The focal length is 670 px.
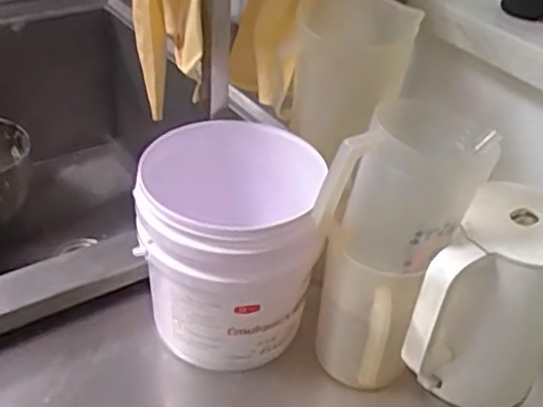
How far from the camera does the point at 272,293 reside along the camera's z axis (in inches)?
28.90

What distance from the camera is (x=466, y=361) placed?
0.77 m

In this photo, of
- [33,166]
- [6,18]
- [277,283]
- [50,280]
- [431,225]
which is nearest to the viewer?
[431,225]

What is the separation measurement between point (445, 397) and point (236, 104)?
2.161 ft

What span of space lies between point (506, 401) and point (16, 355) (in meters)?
0.59

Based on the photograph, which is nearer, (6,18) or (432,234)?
(432,234)

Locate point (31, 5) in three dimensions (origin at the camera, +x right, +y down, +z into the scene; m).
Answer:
(-0.499, -0.413, 1.383)

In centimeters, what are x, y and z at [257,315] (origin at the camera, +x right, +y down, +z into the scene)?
(-1.5, 12.6, 75.0)

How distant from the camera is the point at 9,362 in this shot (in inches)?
30.92

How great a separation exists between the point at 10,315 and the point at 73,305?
0.08 meters

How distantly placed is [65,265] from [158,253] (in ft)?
0.59

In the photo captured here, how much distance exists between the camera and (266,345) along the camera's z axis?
0.79m

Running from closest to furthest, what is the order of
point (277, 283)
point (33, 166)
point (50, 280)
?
point (277, 283), point (50, 280), point (33, 166)

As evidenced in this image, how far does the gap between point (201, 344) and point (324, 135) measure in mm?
310

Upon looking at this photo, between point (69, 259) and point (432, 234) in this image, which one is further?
point (69, 259)

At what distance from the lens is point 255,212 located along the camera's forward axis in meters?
0.84

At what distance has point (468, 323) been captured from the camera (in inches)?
28.81

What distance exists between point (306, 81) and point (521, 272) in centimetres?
33.5

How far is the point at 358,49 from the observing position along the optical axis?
80.6cm

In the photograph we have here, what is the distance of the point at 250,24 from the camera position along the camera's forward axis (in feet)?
2.90

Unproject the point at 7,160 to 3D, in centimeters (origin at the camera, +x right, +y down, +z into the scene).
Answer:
(-55.9, -9.1, 140.4)

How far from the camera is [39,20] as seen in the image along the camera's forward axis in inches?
56.72

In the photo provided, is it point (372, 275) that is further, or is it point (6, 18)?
point (6, 18)
